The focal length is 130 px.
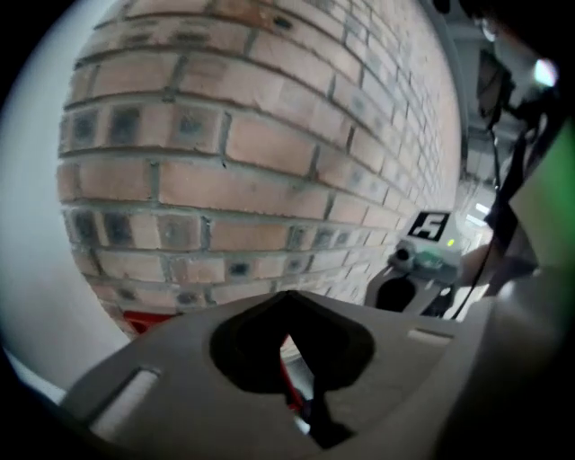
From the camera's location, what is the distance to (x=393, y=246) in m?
0.485

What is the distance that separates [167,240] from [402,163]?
0.513m

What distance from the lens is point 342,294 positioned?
441mm

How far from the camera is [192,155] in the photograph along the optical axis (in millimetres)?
115

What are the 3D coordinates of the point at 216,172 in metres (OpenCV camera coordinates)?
(-0.079, -0.060, 0.133)

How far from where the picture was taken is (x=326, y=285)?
34.8 cm

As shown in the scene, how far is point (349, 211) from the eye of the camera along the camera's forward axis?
0.256m

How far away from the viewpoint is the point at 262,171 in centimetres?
15.5

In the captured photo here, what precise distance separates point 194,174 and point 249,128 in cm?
7.8

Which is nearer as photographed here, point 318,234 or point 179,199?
point 179,199

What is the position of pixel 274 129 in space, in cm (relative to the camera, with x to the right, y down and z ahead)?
(-1.6, -11.4, 13.8)

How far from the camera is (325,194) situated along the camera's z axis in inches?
8.35

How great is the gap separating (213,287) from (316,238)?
198mm

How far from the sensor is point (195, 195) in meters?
0.133

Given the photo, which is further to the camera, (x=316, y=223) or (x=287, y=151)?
(x=316, y=223)

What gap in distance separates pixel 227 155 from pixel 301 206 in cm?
12.0

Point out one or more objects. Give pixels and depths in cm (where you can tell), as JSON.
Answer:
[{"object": "brick wall", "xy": [269, 135], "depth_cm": 13.9}, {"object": "red box", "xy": [148, 319]}]
